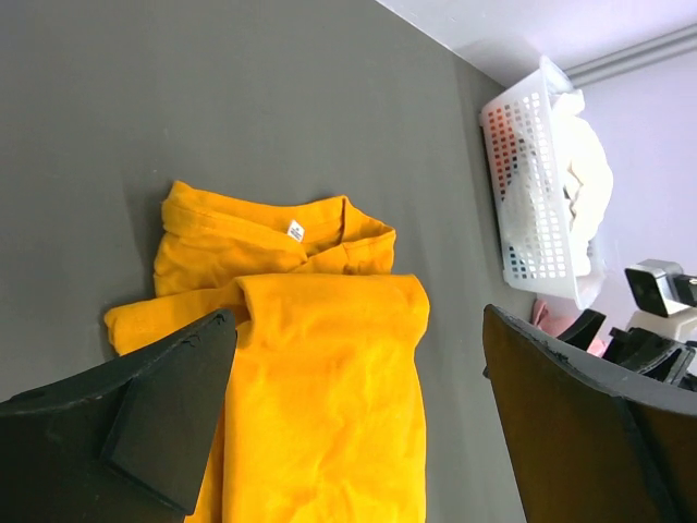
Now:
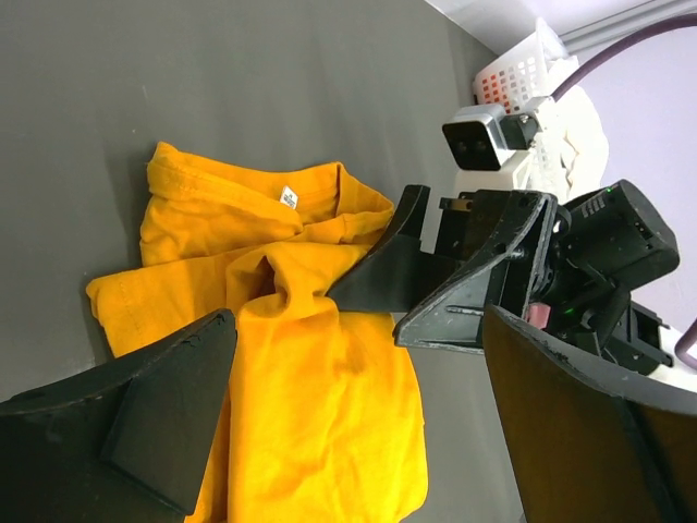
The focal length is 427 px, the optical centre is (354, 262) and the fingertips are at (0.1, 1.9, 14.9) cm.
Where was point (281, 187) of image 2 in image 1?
[288, 221]
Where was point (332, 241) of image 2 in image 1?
[337, 270]
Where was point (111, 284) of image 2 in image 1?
[127, 313]
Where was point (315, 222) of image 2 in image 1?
[319, 252]
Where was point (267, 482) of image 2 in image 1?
[261, 511]
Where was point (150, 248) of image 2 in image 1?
[163, 281]
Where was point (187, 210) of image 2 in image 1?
[197, 246]
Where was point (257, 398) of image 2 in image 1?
[250, 429]
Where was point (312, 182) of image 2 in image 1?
[318, 215]
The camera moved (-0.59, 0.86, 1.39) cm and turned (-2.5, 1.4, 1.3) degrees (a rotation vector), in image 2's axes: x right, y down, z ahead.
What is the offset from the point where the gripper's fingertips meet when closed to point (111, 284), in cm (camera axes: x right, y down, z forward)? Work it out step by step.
Match in image 1: (127, 313)
Lens distortion: small
Without the rotation = (127, 313) rotated by (2.5, -1.4, -1.3) degrees = (116, 300)
Parallax in y = 300 - 284 = 16 px
Pixels from centre = 300 - 262 = 38 px
Depth = (focal length * move down - pixels from centre * move ahead) / parallax = (427 * 0.86 - 38 * 1.39) / 16 = (367.22 - 52.82) / 16 = 314.4 / 16 = 19.6 cm
Right of the camera ~ -11.3 cm
Down from the camera ~ 1.1 cm
From the fingertips = (right, down, depth) - fingertips = (-11.3, 1.1, 19.6) - (0.1, 1.9, 14.9) = (-11.4, -0.8, 4.7) cm
Would closing now pinch that exact spot? no
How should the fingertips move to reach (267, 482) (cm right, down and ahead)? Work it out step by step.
Match in image 1: (261, 511)
Lens distortion: small
Without the rotation = (261, 511) rotated by (2.5, -1.4, -1.3) degrees = (258, 490)
Parallax in x = 258 - 267 = -9 px, too small to triangulate
Depth ~ 21.4 cm
Right of the camera = (x - centre x) * depth / focal length = (267 - 354) * 21.4 / 427 = -4.4 cm
Down from the camera = (y - centre y) * depth / focal length = (482 - 262) * 21.4 / 427 = 11.0 cm
From the fingertips = (right, down, depth) - fingertips = (-4.4, 11.0, 21.4) - (0.1, 1.9, 14.9) = (-4.5, 9.1, 6.5) cm
Would closing now pinch that exact spot? no
